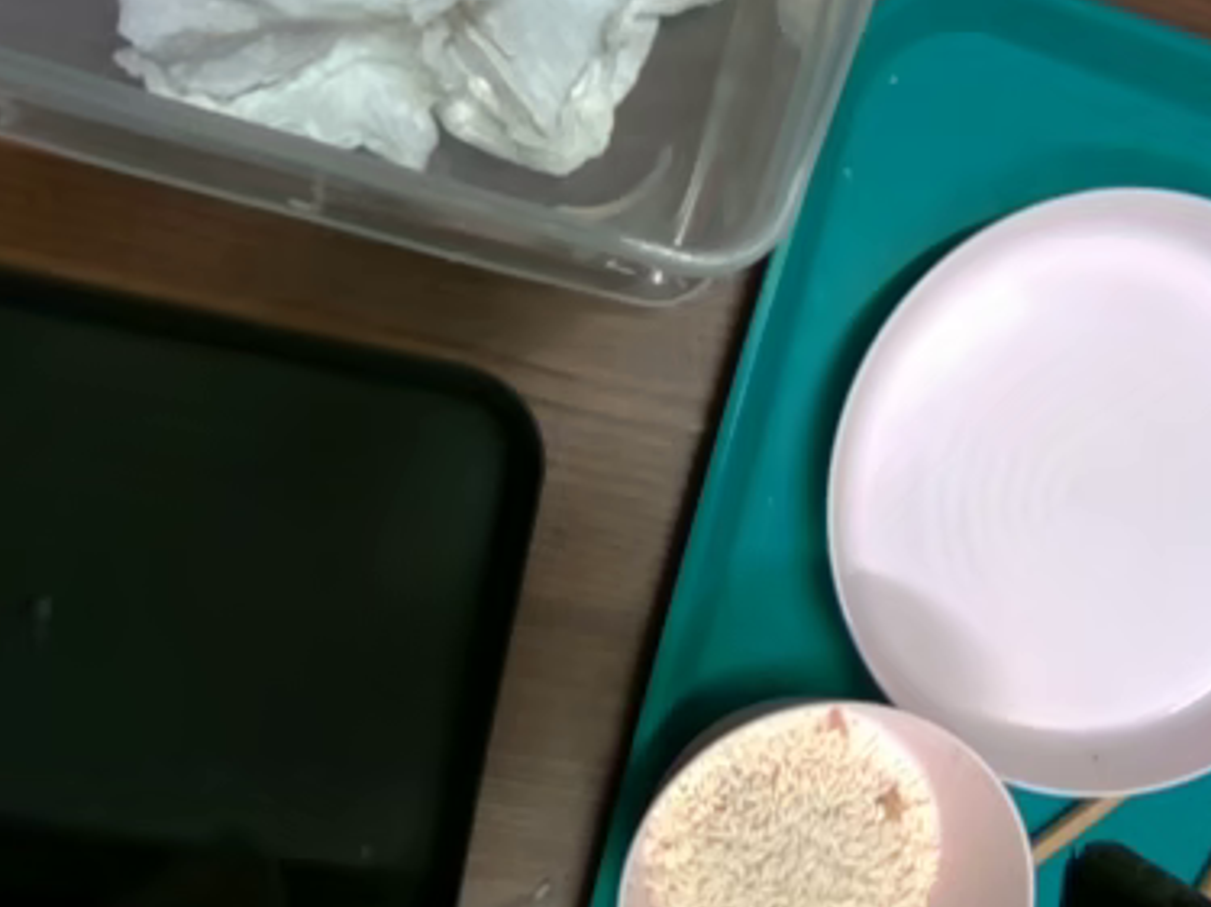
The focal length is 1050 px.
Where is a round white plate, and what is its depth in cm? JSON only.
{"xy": [1112, 466], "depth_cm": 33.5}
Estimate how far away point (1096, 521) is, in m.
0.336
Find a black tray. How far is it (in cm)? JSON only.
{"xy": [85, 543], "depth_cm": 29.6}
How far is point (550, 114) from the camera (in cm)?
28.3
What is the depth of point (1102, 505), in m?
0.336
